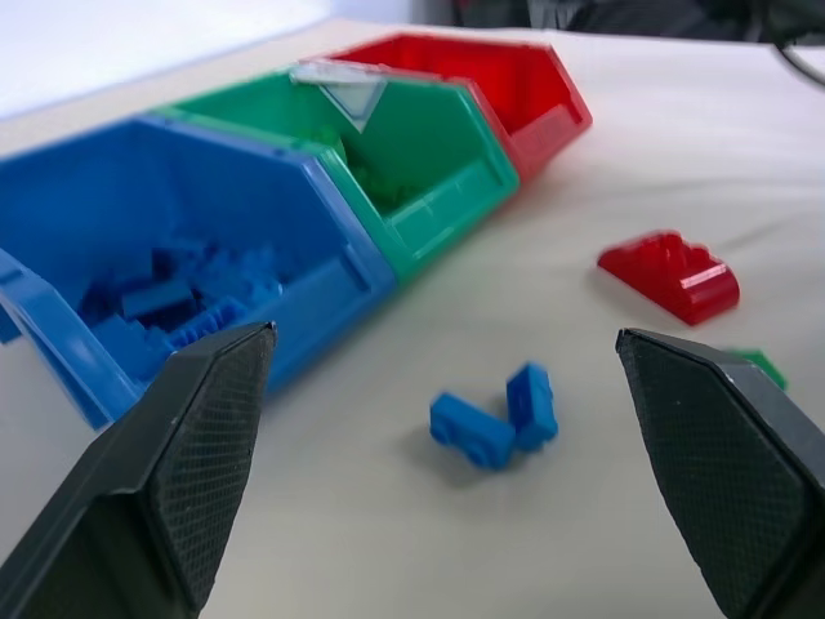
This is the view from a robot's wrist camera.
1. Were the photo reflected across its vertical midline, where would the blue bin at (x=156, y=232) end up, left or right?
right
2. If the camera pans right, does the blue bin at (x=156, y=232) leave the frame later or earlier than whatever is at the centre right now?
earlier
